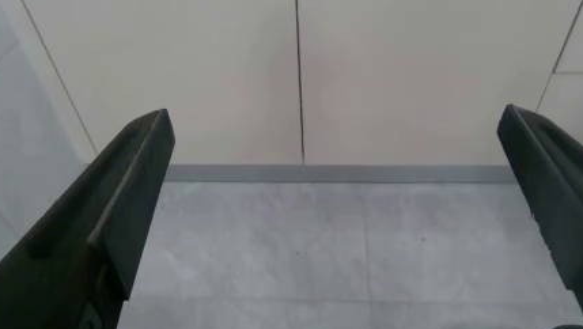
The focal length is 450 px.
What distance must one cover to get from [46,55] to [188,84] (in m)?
0.226

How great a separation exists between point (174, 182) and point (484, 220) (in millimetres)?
688

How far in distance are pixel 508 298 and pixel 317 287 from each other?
0.360 metres

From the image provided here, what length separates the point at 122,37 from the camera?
27.03 inches

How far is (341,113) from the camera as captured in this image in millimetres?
794

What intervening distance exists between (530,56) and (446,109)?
16.1 centimetres

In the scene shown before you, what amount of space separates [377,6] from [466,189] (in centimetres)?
52.3

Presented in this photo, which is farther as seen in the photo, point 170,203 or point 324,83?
point 170,203

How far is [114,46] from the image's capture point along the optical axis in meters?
0.699

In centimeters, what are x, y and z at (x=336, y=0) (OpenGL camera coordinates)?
(6.6, 24.0, -63.1)

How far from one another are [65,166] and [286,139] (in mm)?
415

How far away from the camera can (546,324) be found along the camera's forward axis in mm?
791

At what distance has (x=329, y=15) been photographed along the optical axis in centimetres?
65.0

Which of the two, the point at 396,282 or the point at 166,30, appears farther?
the point at 396,282

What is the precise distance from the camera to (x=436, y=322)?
0.805 meters

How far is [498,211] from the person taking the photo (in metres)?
0.940

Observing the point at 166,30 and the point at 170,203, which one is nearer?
the point at 166,30

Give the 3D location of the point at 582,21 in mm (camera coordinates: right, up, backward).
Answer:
(443, 218, -640)

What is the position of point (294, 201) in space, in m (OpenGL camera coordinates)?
(0.007, -0.081, -0.981)

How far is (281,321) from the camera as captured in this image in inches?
32.27

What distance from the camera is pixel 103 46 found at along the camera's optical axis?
2.296 ft
